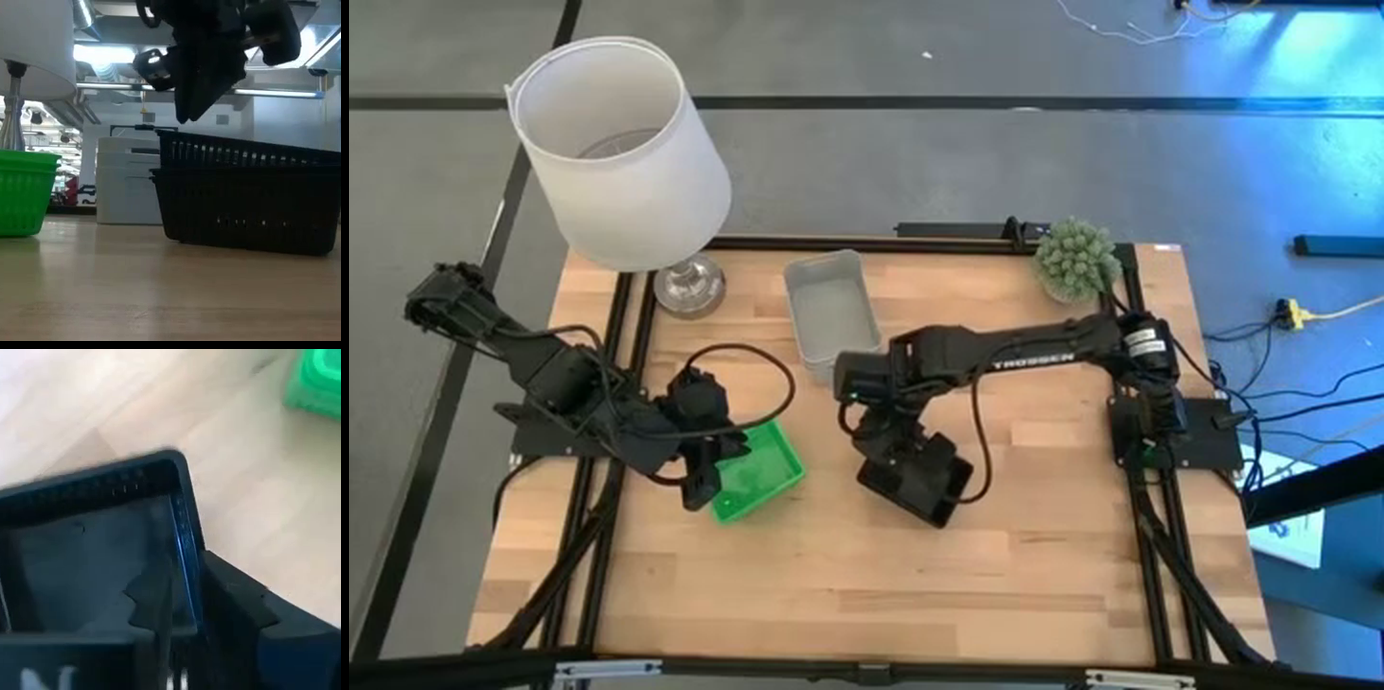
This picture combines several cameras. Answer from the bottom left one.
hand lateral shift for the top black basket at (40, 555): Left 4 in.
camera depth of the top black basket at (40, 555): 9 in.
